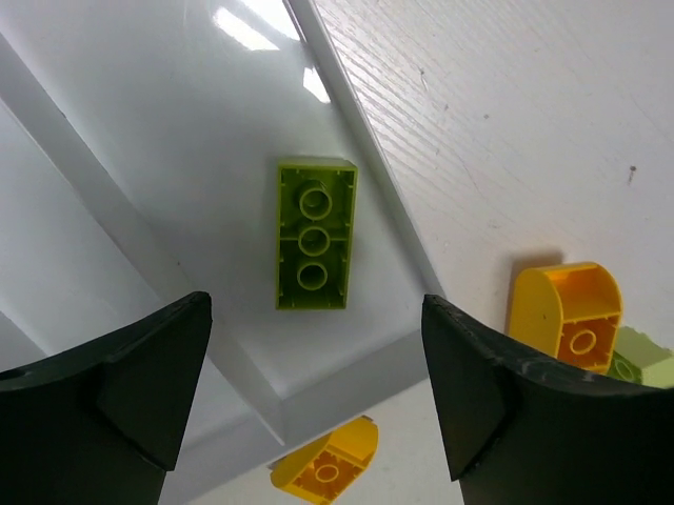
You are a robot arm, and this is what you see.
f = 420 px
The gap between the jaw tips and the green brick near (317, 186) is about 4.7 centimeters.
